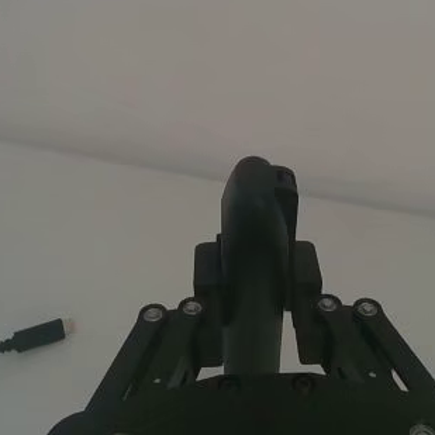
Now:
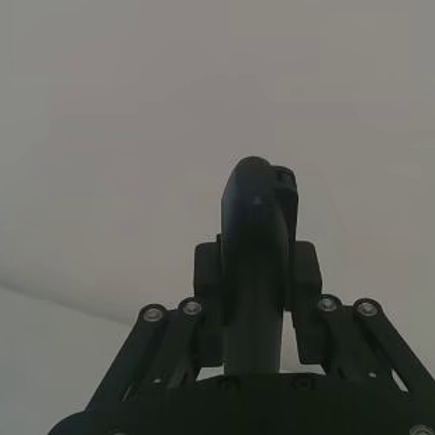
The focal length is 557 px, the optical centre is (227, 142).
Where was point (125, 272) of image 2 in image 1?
[33, 99]
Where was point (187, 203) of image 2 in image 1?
[96, 24]
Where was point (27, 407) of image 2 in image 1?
out of view
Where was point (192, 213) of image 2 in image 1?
[101, 34]
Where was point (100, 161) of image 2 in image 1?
out of view
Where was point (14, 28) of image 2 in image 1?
out of view
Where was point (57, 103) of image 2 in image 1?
out of view
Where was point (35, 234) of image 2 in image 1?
out of view
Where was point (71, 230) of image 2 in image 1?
out of view
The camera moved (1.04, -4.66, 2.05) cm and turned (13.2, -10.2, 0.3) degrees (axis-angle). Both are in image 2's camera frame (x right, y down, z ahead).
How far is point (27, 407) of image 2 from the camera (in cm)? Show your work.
Match in image 1: out of view, so can't triangulate
Depth by eye ≈ 45.2 cm
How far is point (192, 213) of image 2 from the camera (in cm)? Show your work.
Match in image 1: (101, 34)
Lens distortion: small
With the camera's turn undone = (101, 34) rotated by (-13.2, 10.2, -0.3) degrees = (204, 165)
Parallax in y = 165 - 213 = -48 px
Pixels from centre = 165 - 142 = 23 px
Depth = (focal length · move down - pixels from centre · move ahead) / parallax = (557 · (-4.66) - 23 · 2.05) / (-48) = (-2595.62 - 47.15) / (-48) = -2642.77 / (-48) = 55.1 cm
